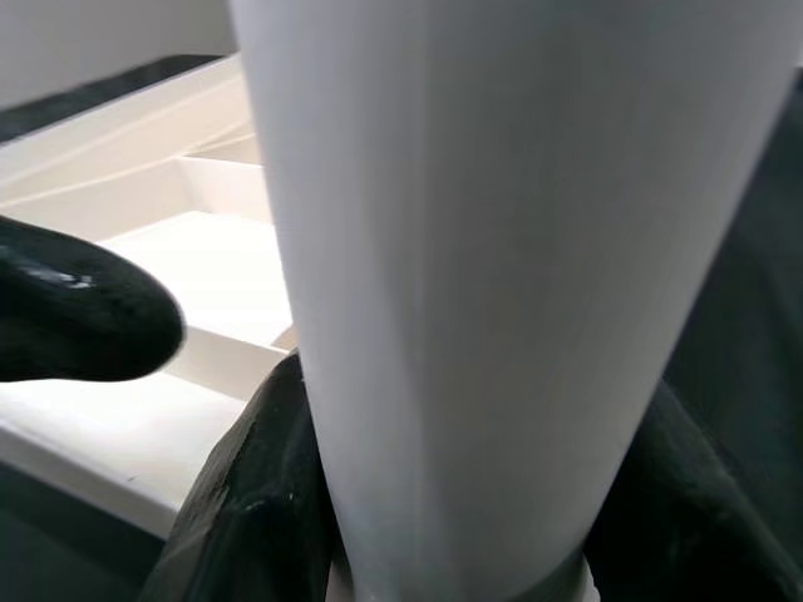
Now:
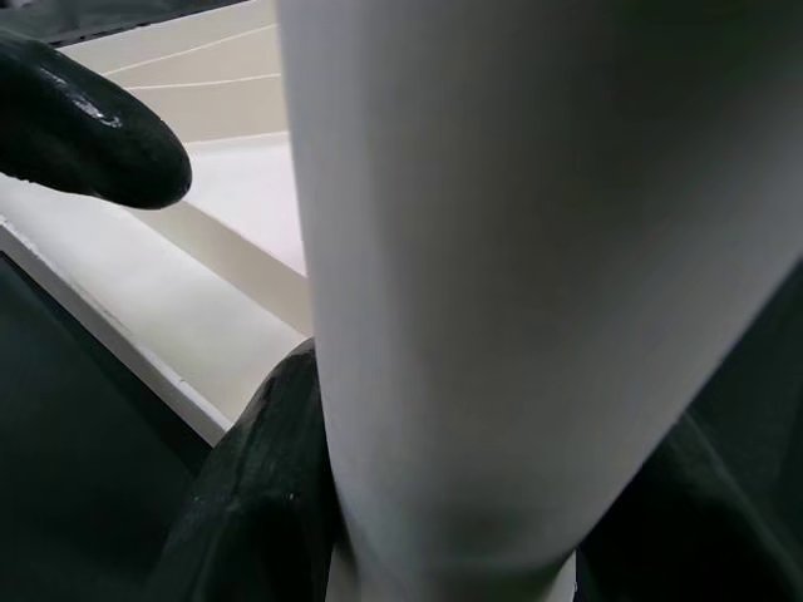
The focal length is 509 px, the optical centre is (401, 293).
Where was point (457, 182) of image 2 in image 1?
[609, 224]
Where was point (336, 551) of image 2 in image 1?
on the gripper
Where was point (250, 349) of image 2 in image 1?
hidden
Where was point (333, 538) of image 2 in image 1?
on the gripper
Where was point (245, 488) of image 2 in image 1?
on the gripper
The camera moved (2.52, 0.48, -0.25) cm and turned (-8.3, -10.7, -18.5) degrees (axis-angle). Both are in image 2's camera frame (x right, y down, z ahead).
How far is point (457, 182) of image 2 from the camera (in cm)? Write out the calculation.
Match in image 1: (609, 224)
Lens distortion: small
Corrected for the turn = (609, 224) rotated by (8.3, 10.7, 18.5) degrees = (761, 233)
Shift in x = 761 - 457 = 304 px
Pixels from centre = 761 - 401 = 360 px
Depth = (focal length × move right - pixels from centre × move ahead) / shift = (509 × 2.52 - 360 × (-0.25)) / 304 = (1282.68 - (-90)) / 304 = 1372.68 / 304 = 4.5 cm
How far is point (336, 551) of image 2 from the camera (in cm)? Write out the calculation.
Match in image 1: it moves with the camera, so can't triangulate
Estimated depth ≈ 6.8 cm
